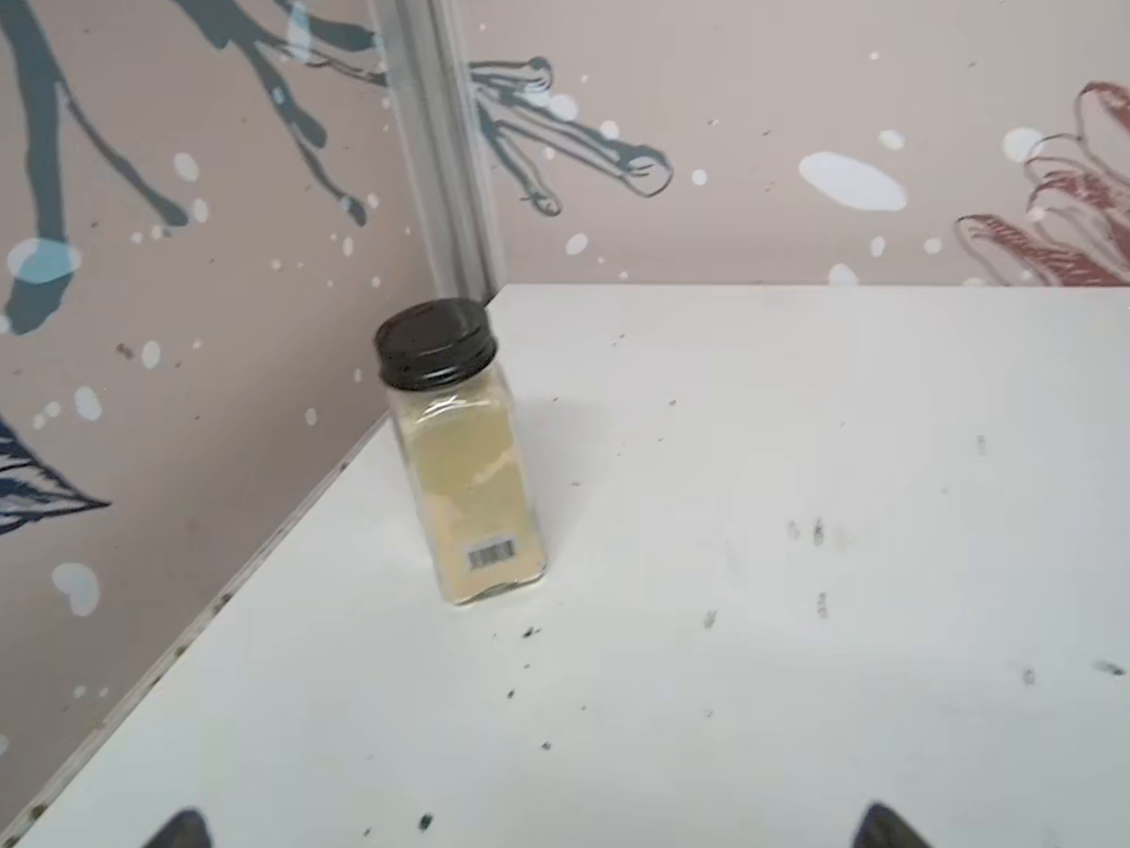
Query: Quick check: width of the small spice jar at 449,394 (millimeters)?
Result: 40 millimeters.
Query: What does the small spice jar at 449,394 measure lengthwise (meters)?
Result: 0.108 meters.
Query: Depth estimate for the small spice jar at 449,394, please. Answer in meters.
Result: 0.266 meters.
